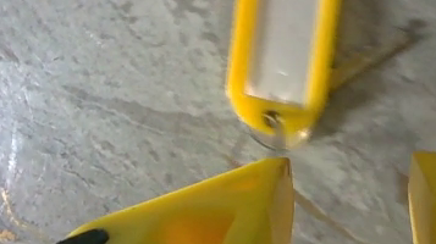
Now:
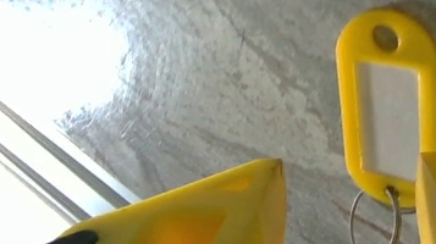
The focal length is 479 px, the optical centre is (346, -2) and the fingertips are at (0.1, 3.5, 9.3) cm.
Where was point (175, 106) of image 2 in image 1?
[42, 62]
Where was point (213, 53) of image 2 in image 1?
out of view
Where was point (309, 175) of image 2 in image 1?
[198, 124]
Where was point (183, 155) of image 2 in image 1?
[41, 131]
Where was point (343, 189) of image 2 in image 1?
[237, 136]
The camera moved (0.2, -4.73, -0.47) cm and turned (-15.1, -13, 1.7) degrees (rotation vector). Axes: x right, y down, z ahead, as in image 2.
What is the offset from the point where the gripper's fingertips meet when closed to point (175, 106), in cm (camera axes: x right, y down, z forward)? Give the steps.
In image 1: (42, 62)
Lens distortion: small
Without the rotation = (42, 62) rotated by (15.1, 13, -1.7) degrees = (178, -59)
Shift in y = -59 − 106 = -165 px
Pixels from centre = -59 − (-2) = -57 px
Depth = (focal length × move down − pixels from centre × move ahead) ÷ shift = (479 × (-4.73) − (-57) × (-0.47)) ÷ (-165) = (-2265.67 − 26.79) ÷ (-165) = -2292.46 ÷ (-165) = 13.9 cm
Right of the camera = (x − centre x) × depth ÷ focal length = (175 − 346) × 13.9 ÷ 479 = -5.0 cm
Down from the camera = (y − centre y) × depth ÷ focal length = (106 − (-2)) × 13.9 ÷ 479 = 3.1 cm
From the fingertips = (right, down, depth) − fingertips = (-5.0, 3.1, 13.9) − (0.1, 3.5, 9.3) = (-5.1, -0.4, 4.6) cm
Between the fingers? no
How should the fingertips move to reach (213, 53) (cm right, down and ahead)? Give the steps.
In image 1: out of view, so can't triangulate
Estimated depth ≈ 12.3 cm
Right of the camera = (x − centre x) × depth ÷ focal length = (213 − 346) × 12.3 ÷ 479 = -3.4 cm
Down from the camera = (y − centre y) × depth ÷ focal length = (53 − (-2)) × 12.3 ÷ 479 = 1.4 cm
From the fingertips = (right, down, depth) − fingertips = (-3.4, 1.4, 12.3) − (0.1, 3.5, 9.3) = (-3.5, -2.1, 3.0) cm
Between the fingers? no
